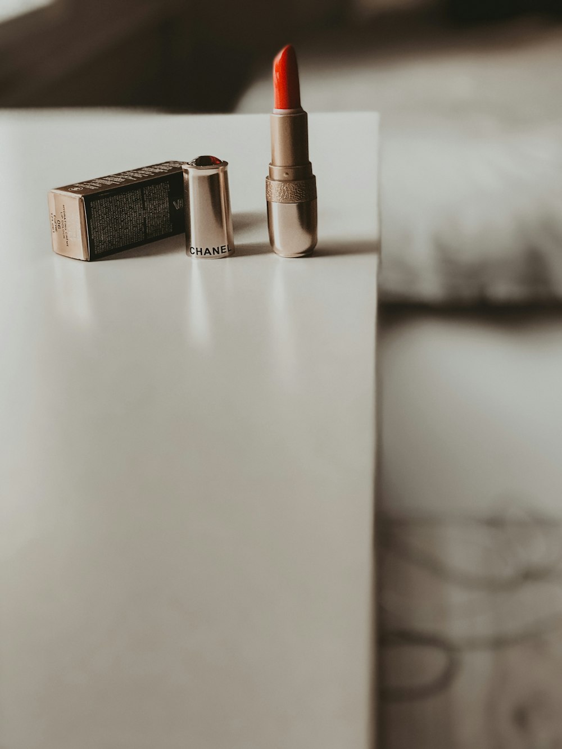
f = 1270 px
- How much distance separates the camera from the lipstick tube base at pixel (293,227)?
- ~52.7 cm
- Give me the range from the camera to the lipstick box at pixel (118,210).
- ~54.0 cm
- Judge whether the lipstick cap at pixel (208,208) lies more than 21 cm away from the camera. Write 1 for yes and 0 for no.
- 1
